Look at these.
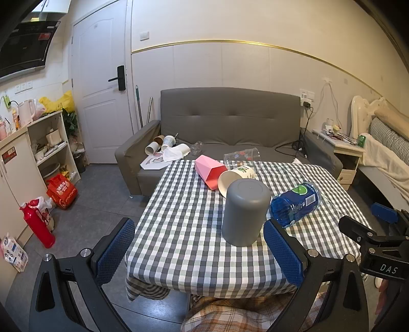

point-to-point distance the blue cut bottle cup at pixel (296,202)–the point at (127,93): 153 cm
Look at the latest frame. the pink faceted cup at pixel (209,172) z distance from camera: 36 cm
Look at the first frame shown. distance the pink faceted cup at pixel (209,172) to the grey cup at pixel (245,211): 17 cm
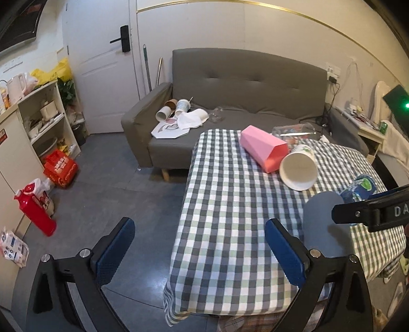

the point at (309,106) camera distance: 96 cm
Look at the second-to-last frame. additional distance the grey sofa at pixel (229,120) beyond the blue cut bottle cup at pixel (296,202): 90 cm
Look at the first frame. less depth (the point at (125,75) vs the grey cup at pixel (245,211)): The grey cup at pixel (245,211)
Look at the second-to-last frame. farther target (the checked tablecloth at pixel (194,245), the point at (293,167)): The point at (293,167)
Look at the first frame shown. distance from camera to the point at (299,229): 26 cm
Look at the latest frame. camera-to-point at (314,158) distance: 23 cm
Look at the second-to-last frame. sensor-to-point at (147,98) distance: 124 cm
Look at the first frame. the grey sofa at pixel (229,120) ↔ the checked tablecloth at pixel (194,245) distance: 107 cm
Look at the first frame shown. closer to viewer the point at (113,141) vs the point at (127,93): The point at (127,93)
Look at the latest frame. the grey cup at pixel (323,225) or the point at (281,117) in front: The grey cup at pixel (323,225)
